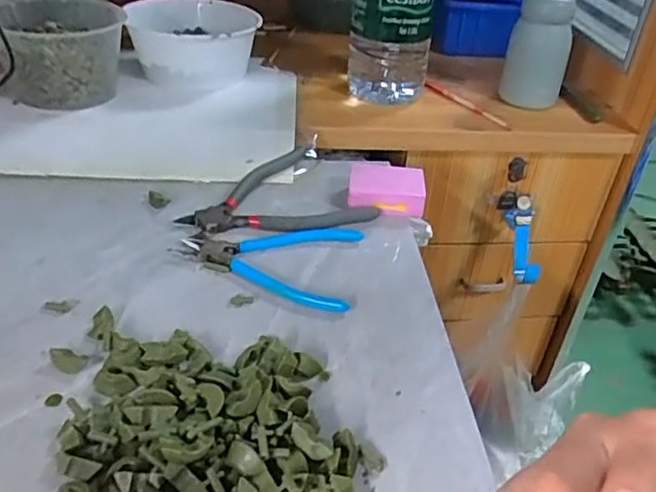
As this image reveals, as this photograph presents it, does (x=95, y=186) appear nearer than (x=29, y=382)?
No

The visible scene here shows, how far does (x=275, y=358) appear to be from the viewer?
0.40m

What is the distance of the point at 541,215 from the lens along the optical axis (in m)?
0.81

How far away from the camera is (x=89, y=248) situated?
0.51m

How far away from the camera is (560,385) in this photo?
3.153ft

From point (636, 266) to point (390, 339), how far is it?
1.39 metres

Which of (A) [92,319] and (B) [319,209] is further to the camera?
(B) [319,209]

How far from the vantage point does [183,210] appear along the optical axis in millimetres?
548

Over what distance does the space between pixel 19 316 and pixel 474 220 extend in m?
0.57

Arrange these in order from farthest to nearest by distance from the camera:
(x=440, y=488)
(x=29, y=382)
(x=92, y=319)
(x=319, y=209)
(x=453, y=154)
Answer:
(x=453, y=154) > (x=319, y=209) > (x=92, y=319) > (x=29, y=382) > (x=440, y=488)

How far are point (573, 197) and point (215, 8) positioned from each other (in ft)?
1.84

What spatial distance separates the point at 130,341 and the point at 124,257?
109mm

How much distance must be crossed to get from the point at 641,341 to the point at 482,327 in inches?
32.09

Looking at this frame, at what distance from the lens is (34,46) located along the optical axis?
63.4 cm

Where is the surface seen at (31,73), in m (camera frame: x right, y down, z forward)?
(-0.306, -0.179, 0.643)

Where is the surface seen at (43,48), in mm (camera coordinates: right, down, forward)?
(-291, -203, 638)

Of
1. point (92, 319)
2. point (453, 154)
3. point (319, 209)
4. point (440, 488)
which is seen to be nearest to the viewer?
point (440, 488)

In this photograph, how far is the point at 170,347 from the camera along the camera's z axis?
0.40 metres

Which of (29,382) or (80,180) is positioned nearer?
(29,382)

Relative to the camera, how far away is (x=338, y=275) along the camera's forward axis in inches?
19.08

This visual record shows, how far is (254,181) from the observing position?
589 mm

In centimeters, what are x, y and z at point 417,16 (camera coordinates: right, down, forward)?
(10.9, -27.7, 70.7)

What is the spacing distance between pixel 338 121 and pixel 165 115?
0.20 meters
